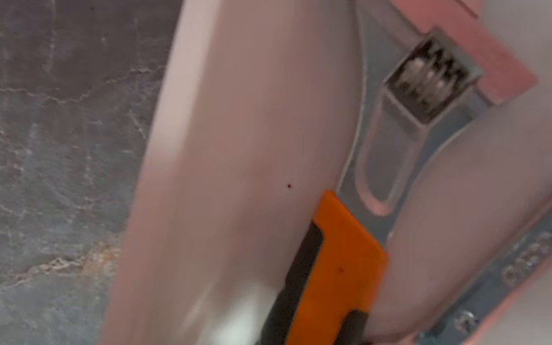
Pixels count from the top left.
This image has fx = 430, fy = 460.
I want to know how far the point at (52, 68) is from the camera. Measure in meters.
0.139 m
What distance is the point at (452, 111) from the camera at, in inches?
4.7 in
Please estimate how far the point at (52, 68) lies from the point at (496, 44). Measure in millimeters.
134 mm
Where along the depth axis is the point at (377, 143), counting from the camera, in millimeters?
119 mm
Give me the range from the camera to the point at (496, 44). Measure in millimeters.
115 mm
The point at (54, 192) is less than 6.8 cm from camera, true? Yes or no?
no
